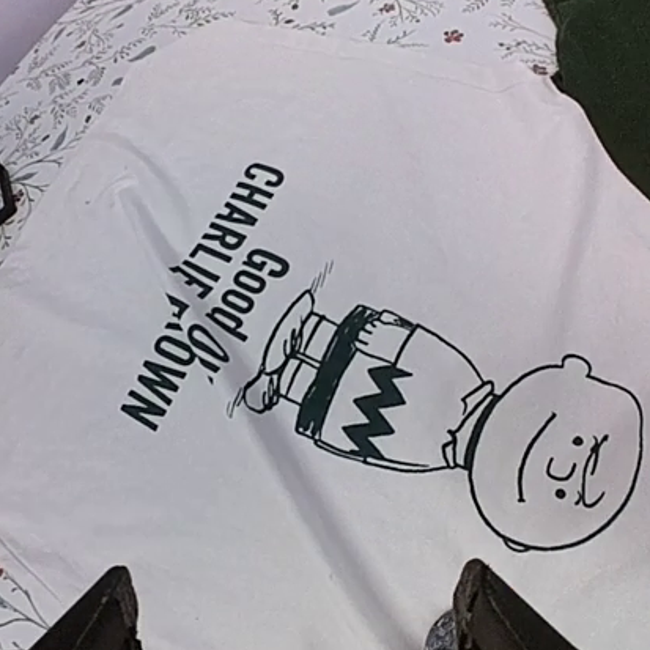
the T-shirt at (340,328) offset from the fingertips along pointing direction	7.9 inches
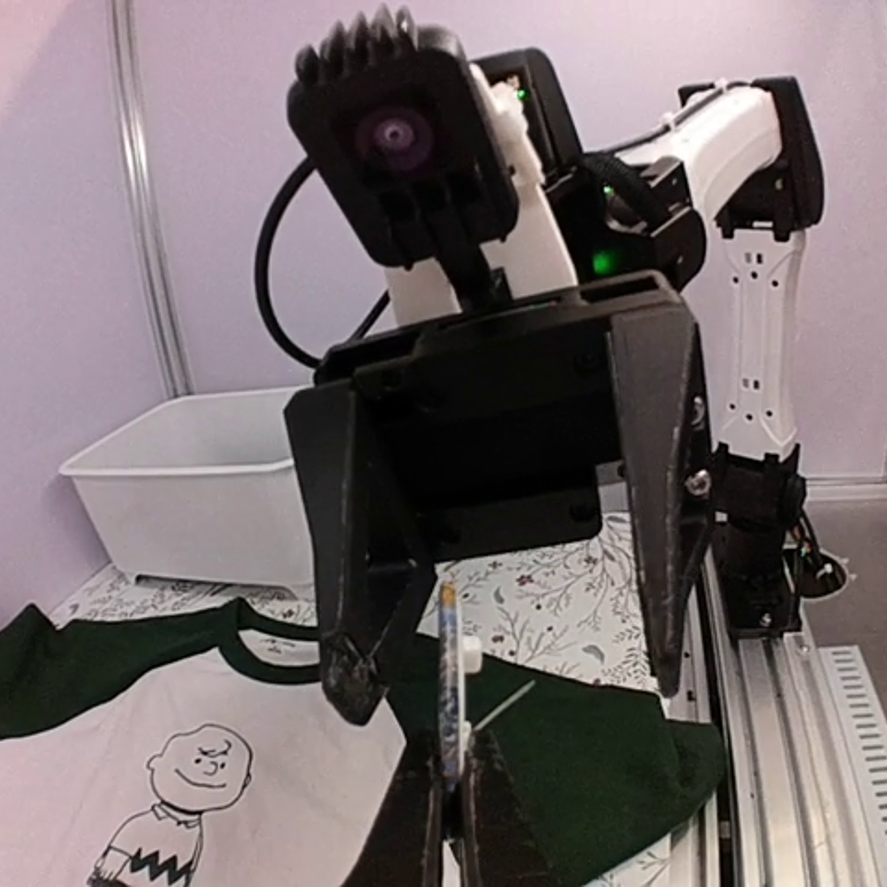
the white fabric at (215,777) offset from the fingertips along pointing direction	8.0 inches
